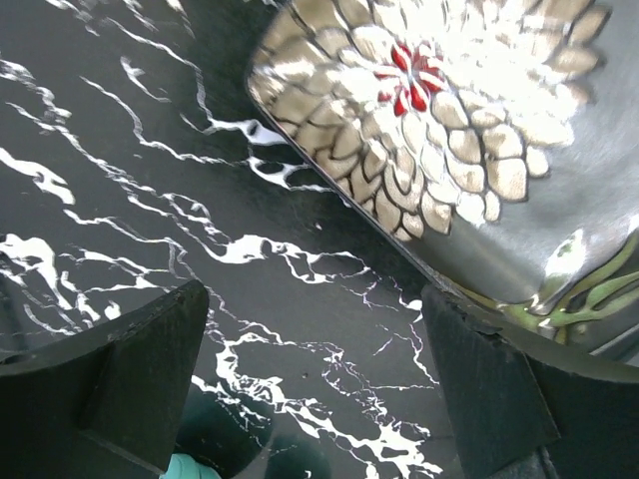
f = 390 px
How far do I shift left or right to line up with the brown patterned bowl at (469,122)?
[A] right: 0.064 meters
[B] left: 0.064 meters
A
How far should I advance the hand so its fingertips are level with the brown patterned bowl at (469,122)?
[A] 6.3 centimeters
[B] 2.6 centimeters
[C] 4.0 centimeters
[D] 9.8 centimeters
A
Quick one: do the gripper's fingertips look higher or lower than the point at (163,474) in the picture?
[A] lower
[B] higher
B
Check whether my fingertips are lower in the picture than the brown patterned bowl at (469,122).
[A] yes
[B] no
A
